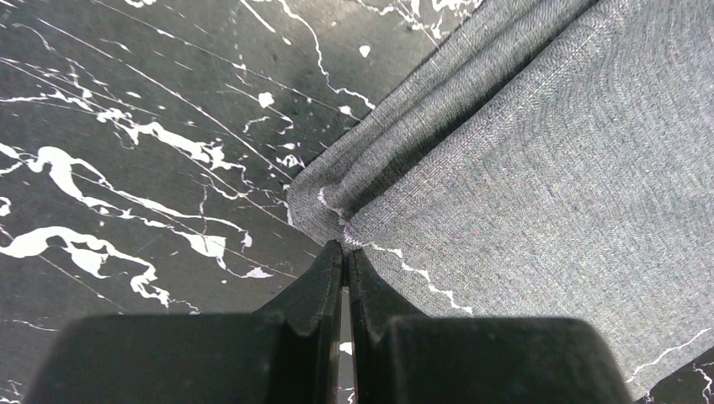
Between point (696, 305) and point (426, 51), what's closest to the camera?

Point (426, 51)

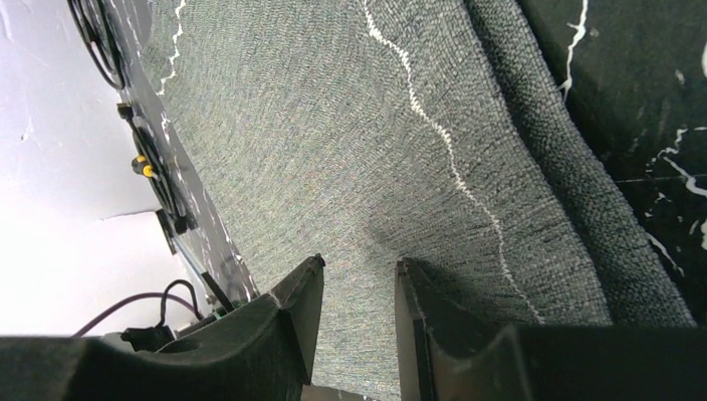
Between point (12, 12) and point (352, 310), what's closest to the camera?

Point (352, 310)

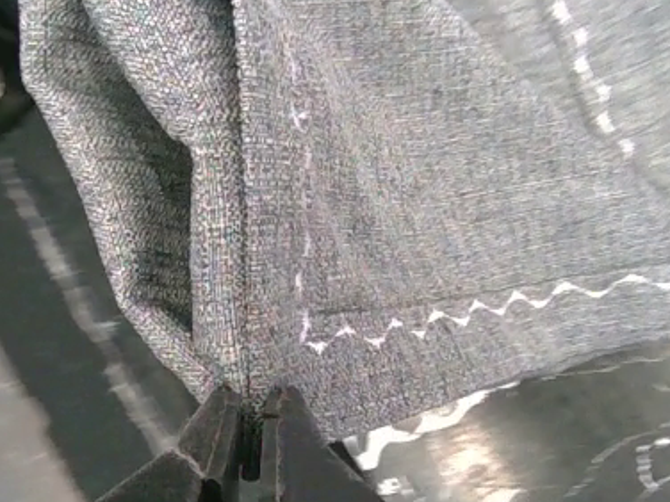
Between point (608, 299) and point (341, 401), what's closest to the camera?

Point (341, 401)

